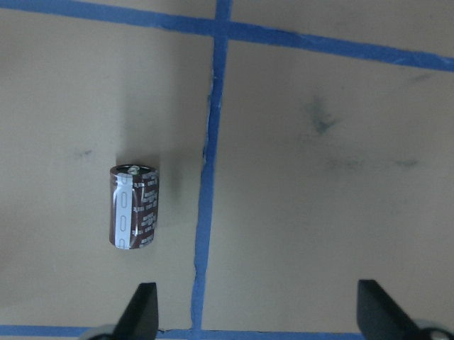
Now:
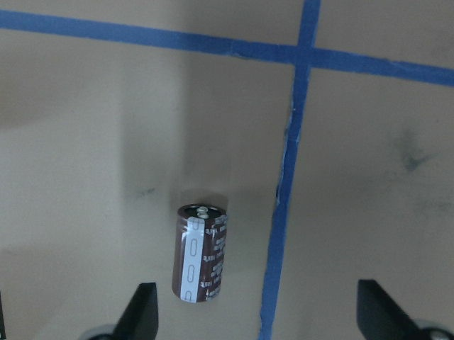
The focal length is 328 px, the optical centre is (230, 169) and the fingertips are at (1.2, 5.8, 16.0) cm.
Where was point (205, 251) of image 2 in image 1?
[135, 203]
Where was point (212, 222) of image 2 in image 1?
[140, 178]
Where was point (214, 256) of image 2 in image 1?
[143, 207]
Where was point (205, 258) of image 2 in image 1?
[135, 209]
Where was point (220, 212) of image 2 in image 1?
[151, 170]
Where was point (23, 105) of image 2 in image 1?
out of view
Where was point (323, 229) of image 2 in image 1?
[246, 186]
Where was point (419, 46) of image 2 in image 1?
[323, 21]
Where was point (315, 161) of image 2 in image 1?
[236, 125]
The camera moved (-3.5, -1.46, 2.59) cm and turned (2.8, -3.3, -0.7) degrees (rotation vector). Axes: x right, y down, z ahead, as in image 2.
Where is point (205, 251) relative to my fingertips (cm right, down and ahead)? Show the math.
In image 1: (135, 203)
Lens distortion: small
Corrected for the turn = (135, 203) rotated by (-2.8, 3.3, 0.7) degrees = (154, 218)
Disparity in x = 154 - 205 = -51 px
Pixels from centre = 154 - 230 = -76 px
Depth = (focal length * move right - pixels from centre * move ahead) / disparity = (328 * (-3.5) - (-76) * 2.59) / (-51) = (-1148 - (-196.84)) / (-51) = -951.16 / (-51) = 18.7 cm
Right of the camera = (x - centre x) * depth / focal length = (205 - 230) * 18.7 / 328 = -1.4 cm
Down from the camera = (y - centre y) * depth / focal length = (251 - 169) * 18.7 / 328 = 4.7 cm
Offset = (right, down, depth) - fingertips = (-1.4, 4.7, 18.7) - (1.2, 5.8, 16.0) = (-2.6, -1.1, 2.7) cm
Between the fingers? no
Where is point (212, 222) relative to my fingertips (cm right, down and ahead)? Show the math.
In image 1: (140, 178)
Lens distortion: small
Corrected for the turn = (140, 178) rotated by (-2.8, 3.3, 0.7) degrees = (160, 193)
Disparity in x = 160 - 212 = -52 px
Pixels from centre = 160 - 230 = -70 px
Depth = (focal length * move right - pixels from centre * move ahead) / disparity = (328 * (-3.5) - (-70) * 2.59) / (-52) = (-1148 - (-181.3)) / (-52) = -966.7 / (-52) = 18.6 cm
Right of the camera = (x - centre x) * depth / focal length = (212 - 230) * 18.6 / 328 = -1.0 cm
Down from the camera = (y - centre y) * depth / focal length = (222 - 169) * 18.6 / 328 = 3.0 cm
Offset = (right, down, depth) - fingertips = (-1.0, 3.0, 18.6) - (1.2, 5.8, 16.0) = (-2.2, -2.8, 2.6) cm
Between the fingers? no
